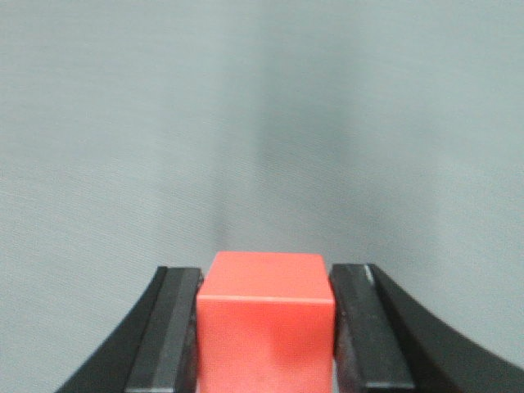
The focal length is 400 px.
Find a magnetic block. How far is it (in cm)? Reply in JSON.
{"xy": [266, 303], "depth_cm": 9.9}
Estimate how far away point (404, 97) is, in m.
0.279
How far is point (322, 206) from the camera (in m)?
0.263
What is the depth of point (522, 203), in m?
0.272
